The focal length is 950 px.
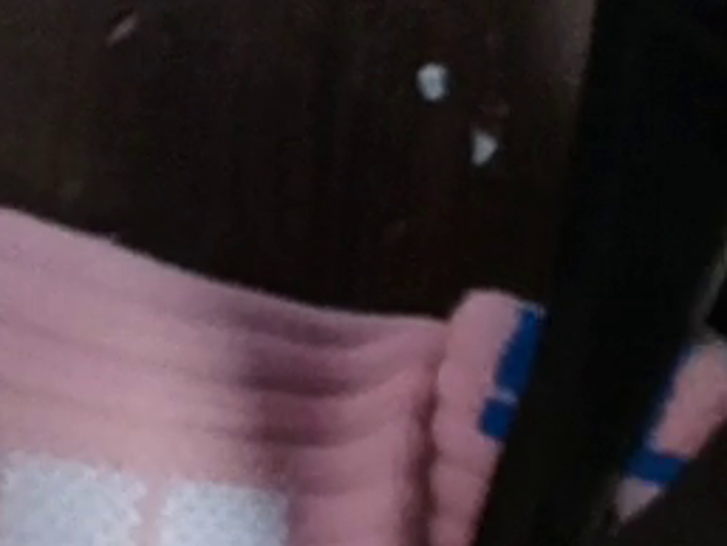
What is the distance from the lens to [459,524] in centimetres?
8.6

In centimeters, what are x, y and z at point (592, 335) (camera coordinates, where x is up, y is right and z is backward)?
(-0.5, 1.8, -7.4)

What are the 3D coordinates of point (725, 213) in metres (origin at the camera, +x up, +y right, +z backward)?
(0.005, 0.030, -0.075)

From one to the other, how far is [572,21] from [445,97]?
2.3 cm

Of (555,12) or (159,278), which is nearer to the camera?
(159,278)

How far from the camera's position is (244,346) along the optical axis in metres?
0.087

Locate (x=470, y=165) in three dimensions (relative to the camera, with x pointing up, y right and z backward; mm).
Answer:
(12, 12, -108)

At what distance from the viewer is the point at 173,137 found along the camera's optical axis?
0.092 metres

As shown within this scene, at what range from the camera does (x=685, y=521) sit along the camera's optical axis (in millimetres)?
56

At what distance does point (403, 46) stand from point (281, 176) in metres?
0.022

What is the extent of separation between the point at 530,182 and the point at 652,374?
4.0 cm

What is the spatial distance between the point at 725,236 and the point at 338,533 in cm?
4.4

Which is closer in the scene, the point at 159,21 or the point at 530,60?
the point at 159,21

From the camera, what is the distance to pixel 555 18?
0.116 meters

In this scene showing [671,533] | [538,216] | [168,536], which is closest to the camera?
[671,533]

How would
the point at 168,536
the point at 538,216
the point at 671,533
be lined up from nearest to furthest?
the point at 671,533 → the point at 168,536 → the point at 538,216

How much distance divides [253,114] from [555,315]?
0.127 ft

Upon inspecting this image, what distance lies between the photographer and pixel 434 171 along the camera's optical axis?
10.5 centimetres

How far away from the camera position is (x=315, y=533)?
8.5cm

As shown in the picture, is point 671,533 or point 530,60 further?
point 530,60

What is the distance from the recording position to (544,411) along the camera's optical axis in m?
0.076

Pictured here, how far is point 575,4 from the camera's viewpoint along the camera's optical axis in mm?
118

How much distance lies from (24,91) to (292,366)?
0.120 ft
